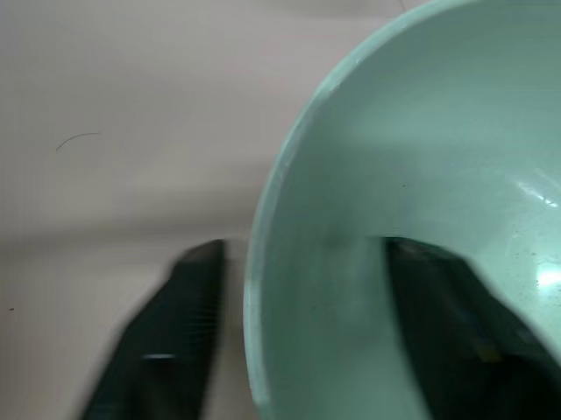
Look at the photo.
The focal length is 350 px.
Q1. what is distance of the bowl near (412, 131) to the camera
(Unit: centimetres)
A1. 9.9 cm

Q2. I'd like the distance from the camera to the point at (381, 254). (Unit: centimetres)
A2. 10.7 cm

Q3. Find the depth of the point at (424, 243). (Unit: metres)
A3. 0.087 m

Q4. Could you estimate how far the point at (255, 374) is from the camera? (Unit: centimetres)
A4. 6.7 cm

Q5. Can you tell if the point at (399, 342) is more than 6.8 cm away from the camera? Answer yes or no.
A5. Yes

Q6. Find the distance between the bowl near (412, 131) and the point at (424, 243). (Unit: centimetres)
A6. 3.3 cm

